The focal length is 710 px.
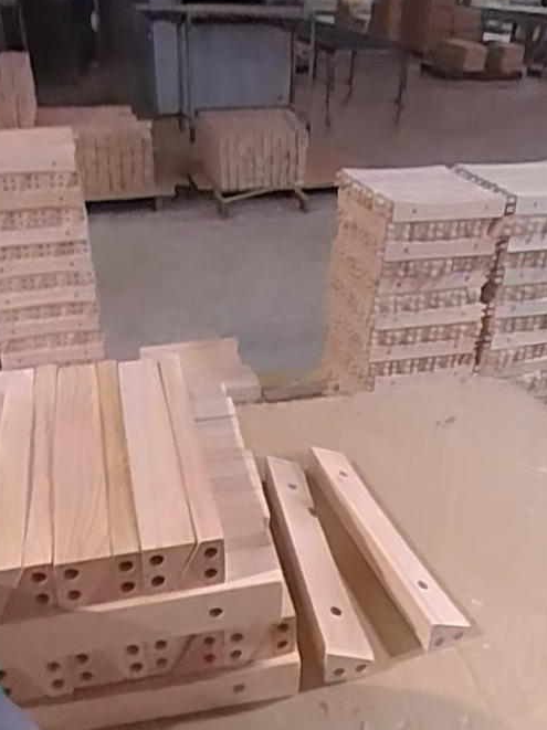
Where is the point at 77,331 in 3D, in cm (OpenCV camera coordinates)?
(-48.9, -8.2, 180.9)

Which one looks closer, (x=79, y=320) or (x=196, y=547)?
(x=196, y=547)

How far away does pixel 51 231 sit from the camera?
1.678 metres

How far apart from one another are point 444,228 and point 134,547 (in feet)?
3.696

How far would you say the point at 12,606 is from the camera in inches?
17.38

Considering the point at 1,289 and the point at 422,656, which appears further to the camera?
the point at 1,289

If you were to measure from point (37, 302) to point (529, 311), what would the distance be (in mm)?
1162

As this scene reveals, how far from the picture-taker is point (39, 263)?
1.706 m

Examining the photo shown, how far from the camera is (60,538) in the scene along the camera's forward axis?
0.450 metres

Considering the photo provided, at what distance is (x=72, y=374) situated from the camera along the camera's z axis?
628 mm

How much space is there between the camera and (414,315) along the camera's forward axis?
4.951 ft

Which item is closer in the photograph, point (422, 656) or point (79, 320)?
point (422, 656)

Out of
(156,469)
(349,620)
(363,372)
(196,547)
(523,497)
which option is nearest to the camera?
(196,547)

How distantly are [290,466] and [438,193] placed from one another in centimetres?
82.6

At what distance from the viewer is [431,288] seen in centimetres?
148.4

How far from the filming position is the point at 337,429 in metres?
0.834

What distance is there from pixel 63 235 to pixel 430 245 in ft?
2.781

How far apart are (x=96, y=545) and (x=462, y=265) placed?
3.881 ft

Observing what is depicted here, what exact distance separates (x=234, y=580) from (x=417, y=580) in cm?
19.8

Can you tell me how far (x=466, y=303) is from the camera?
153.9 centimetres

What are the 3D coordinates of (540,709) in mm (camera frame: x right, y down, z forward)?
(200, 259, 521)

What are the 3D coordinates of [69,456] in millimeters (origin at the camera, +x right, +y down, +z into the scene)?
(-150, 67, 528)

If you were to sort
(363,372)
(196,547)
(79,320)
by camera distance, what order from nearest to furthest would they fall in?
(196,547) → (363,372) → (79,320)
